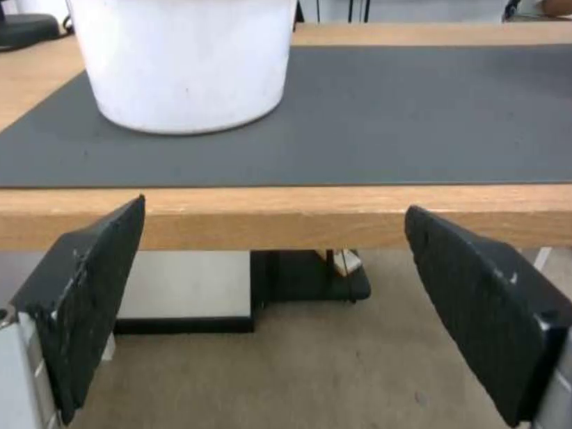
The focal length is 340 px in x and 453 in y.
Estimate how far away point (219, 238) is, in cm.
22.6
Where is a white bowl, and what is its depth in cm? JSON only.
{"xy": [181, 45], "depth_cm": 25.9}
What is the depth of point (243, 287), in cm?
113.6
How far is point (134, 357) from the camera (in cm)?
111.2
